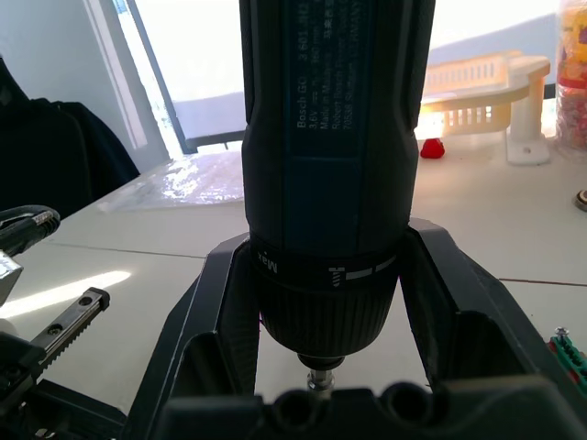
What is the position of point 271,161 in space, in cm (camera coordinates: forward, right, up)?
(6.8, -0.5, 1.1)

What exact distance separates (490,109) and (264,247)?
40.3 cm

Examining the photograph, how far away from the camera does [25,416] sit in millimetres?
138

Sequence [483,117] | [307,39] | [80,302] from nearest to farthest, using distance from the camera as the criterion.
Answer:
[307,39] < [80,302] < [483,117]

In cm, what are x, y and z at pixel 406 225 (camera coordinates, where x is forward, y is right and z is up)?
(8.1, 2.5, -0.1)

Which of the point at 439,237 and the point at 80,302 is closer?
the point at 439,237

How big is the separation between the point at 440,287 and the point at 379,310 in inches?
0.87

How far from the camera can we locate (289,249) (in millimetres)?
74

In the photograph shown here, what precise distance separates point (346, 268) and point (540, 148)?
508mm

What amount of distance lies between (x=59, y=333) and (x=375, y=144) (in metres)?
0.179

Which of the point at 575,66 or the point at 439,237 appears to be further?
the point at 575,66

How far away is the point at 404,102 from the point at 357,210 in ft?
0.071

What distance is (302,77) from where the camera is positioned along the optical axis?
6.1 centimetres

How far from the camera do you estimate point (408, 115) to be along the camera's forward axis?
0.217 ft

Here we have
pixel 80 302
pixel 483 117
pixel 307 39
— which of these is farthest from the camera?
pixel 483 117

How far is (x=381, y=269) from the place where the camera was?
3.02 inches

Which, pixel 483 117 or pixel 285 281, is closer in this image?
pixel 285 281

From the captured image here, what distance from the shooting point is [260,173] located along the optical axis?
7.1 centimetres

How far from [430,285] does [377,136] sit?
31mm

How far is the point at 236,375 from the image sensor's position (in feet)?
0.222

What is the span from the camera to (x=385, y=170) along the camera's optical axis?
6.7cm

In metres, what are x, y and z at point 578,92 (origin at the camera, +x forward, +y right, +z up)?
(0.422, 0.341, 0.156)

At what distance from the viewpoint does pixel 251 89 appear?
68mm
